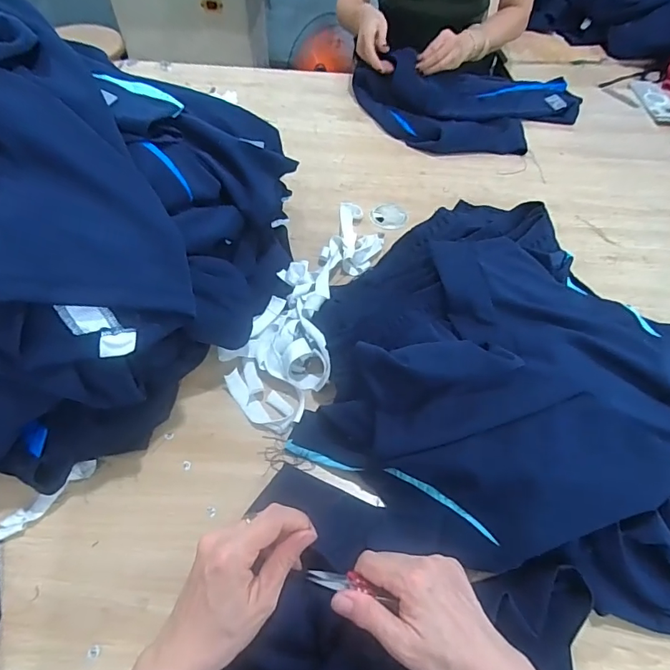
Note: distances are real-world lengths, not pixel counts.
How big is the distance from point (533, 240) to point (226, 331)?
39.7 centimetres

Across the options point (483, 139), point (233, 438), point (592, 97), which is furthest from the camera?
point (592, 97)

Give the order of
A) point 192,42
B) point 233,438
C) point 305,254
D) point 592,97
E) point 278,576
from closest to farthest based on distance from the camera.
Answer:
1. point 278,576
2. point 233,438
3. point 305,254
4. point 592,97
5. point 192,42

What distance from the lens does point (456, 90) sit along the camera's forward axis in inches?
37.87

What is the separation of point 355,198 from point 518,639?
0.661 metres

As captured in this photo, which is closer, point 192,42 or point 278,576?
point 278,576

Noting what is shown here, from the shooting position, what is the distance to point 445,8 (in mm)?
1076

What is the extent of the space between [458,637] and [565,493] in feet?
0.666

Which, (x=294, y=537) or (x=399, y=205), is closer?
(x=294, y=537)

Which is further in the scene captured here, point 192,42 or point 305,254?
point 192,42

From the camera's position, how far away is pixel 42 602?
0.440 m

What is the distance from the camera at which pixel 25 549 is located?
46.5cm

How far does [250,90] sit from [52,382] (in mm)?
818

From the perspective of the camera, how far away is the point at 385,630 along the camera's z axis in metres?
0.317

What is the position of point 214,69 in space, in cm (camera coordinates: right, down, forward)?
(-27.7, -60.9, 103.8)

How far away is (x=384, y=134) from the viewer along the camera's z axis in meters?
0.885

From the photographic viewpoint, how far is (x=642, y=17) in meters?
1.138

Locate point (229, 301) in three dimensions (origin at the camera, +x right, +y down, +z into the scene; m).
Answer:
(-0.122, -0.039, 0.526)

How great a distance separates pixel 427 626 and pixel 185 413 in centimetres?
36.5

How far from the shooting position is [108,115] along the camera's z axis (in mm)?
441

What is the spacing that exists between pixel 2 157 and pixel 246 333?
0.282 meters

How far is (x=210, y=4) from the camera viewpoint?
1.712 meters

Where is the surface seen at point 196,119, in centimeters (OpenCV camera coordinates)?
(-16.8, -26.1, 54.8)
